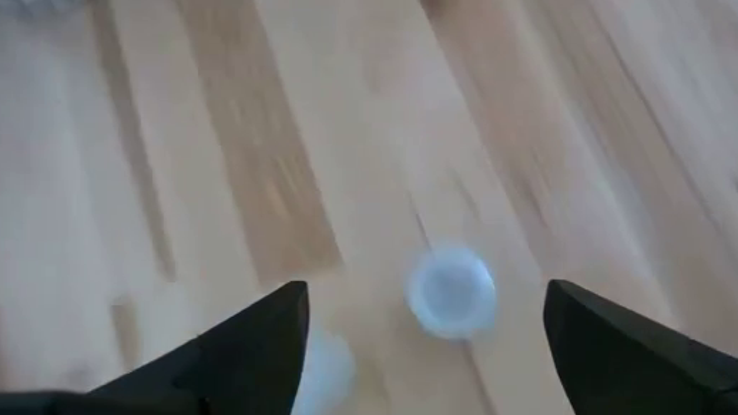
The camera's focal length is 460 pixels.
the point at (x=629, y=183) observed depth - 8 inches
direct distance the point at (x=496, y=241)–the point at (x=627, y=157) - 3 inches
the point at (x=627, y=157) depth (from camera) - 8 inches
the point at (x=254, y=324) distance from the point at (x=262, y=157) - 7 inches
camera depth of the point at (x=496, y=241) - 8 inches
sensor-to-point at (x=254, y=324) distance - 3 inches
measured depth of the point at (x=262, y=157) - 10 inches
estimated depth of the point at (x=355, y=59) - 10 inches
